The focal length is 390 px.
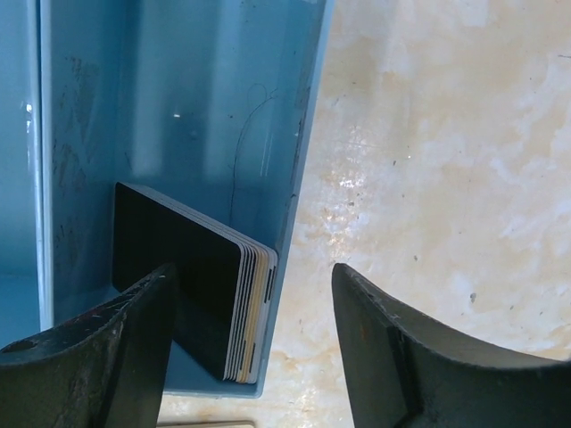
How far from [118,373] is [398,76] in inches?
6.49

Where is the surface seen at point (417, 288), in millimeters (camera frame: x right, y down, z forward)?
(73, 41, 216)

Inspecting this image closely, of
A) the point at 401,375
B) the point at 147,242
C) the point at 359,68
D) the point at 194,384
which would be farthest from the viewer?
the point at 359,68

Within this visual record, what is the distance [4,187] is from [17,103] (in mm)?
40

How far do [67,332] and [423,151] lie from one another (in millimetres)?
170

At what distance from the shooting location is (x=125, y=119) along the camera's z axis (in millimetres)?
170

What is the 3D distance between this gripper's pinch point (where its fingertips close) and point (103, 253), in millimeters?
68

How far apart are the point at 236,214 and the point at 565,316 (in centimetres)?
20.2

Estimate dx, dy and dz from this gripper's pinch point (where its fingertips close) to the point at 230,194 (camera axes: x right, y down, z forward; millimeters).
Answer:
(-15, -31, 39)

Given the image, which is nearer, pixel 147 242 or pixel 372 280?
pixel 147 242

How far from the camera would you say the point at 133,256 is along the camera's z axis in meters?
0.162

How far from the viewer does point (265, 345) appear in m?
0.136

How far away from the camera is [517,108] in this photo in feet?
0.627

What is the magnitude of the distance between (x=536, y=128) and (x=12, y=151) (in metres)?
0.251

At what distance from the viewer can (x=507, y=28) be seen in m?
0.179

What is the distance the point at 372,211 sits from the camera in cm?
19.9

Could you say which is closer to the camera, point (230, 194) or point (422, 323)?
point (422, 323)

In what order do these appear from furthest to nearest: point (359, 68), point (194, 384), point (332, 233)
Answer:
1. point (332, 233)
2. point (359, 68)
3. point (194, 384)

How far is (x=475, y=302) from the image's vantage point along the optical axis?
0.223 meters

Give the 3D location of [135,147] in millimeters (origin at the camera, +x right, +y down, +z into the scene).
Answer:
(-70, -31, 175)

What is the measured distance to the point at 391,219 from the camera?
20.2cm

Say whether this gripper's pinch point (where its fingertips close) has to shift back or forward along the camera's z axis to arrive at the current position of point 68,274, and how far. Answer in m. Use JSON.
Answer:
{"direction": "back", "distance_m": 0.019}

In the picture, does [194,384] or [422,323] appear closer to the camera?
[422,323]

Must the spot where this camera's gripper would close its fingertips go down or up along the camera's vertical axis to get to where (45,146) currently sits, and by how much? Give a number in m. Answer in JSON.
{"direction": "up", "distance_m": 0.041}

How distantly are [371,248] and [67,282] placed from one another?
14.3cm

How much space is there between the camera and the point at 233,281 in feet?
0.415

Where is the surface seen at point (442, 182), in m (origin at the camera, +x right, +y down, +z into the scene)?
(0.079, -0.016, 0.199)
